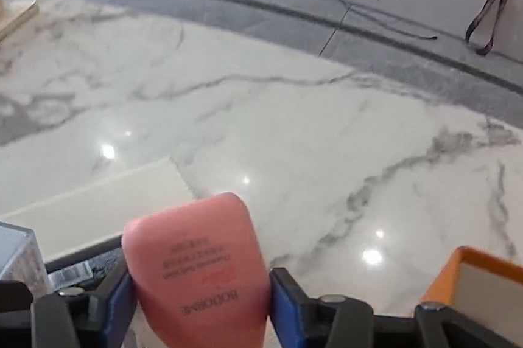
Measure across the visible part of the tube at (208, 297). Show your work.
Physical size ≈ 3.8 cm
Endpoints: (145, 318), (269, 278)
Size in the image = √((269 − 145)² + (318 − 278)²) = 130 px
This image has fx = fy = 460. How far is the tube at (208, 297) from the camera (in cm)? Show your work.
Distance = focal length × physical size / size in the image = 460 × 3.8 / 130 = 13.4 cm
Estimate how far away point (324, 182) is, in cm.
40.0
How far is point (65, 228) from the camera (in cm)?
32.7
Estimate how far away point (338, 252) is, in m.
0.35
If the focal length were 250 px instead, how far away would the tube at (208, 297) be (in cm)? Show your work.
Distance = focal length × physical size / size in the image = 250 × 3.8 / 130 = 7.3 cm
